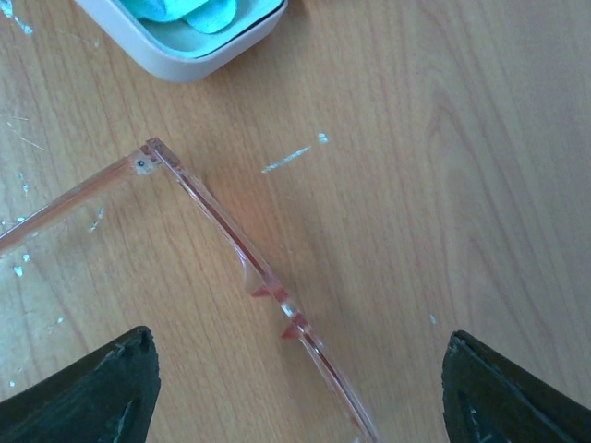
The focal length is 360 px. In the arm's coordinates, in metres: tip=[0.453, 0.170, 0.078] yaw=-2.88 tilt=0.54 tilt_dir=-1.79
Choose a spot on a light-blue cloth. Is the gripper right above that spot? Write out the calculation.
Light-blue cloth: pixel (208, 16)
Going straight down, the gripper lands at: (262, 294)
Error right in the picture ≈ -0.022 m
Error up in the picture ≈ 0.106 m
Picture right, in the arm's axes = (cos(yaw), sin(yaw)) = (cos(-2.88), sin(-2.88)) = (-0.966, -0.259)
Picture up, in the arm's axes = (-sin(yaw), cos(yaw)) = (0.259, -0.966)
Move = error right × picture right + error up × picture up = -0.022 × (-0.966, -0.259) + 0.106 × (0.259, -0.966) = (0.049, -0.097) m
Goal = tip + move = (0.453, 0.170) + (0.049, -0.097) = (0.502, 0.073) m
Length of the move = √(0.049² + (-0.097)²) = 0.109 m
Lined up (within 0.02 m)? 0.109 ≥ 0.02, so no
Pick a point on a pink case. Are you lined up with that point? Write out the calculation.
Pink case: pixel (159, 59)
Going straight down, the gripper lands at: (262, 294)
Error right in the picture ≈ -0.037 m
Error up in the picture ≈ 0.082 m
Picture right, in the arm's axes = (cos(yaw), sin(yaw)) = (cos(-2.88), sin(-2.88)) = (-0.966, -0.259)
Picture up, in the arm's axes = (-sin(yaw), cos(yaw)) = (0.259, -0.966)
Move = error right × picture right + error up × picture up = -0.037 × (-0.966, -0.259) + 0.082 × (0.259, -0.966) = (0.057, -0.070) m
Goal = tip + move = (0.453, 0.170) + (0.057, -0.070) = (0.510, 0.100) m
Length of the move = √(0.057² + (-0.070)²) = 0.090 m
Lined up (within 0.02 m)? 0.090 ≥ 0.02, so no
